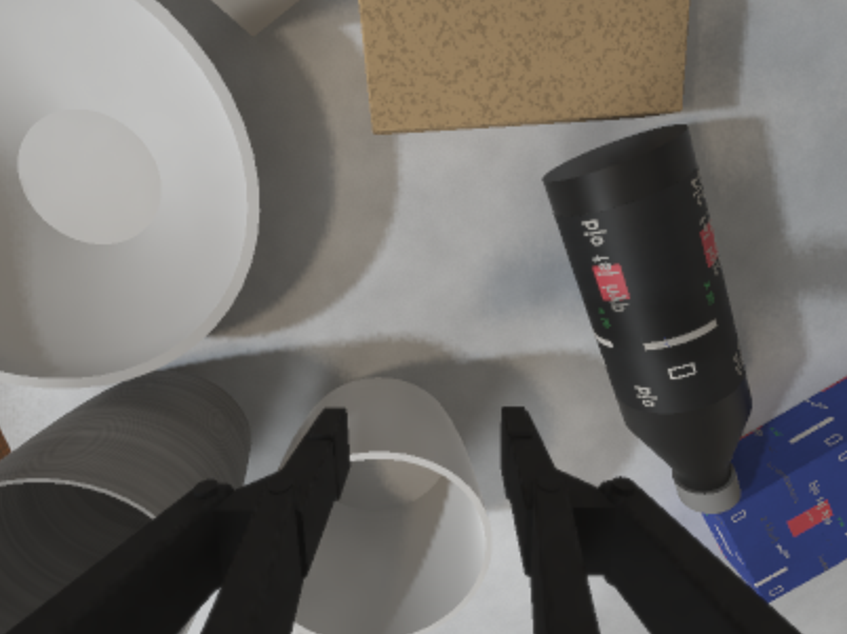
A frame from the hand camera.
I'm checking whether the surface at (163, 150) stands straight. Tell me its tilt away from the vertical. 63 degrees
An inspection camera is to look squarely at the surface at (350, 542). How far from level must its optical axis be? 6 degrees
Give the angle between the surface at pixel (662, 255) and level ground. 8 degrees
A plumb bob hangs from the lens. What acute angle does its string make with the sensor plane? 71 degrees
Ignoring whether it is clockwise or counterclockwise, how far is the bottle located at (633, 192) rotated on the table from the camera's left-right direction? 67 degrees
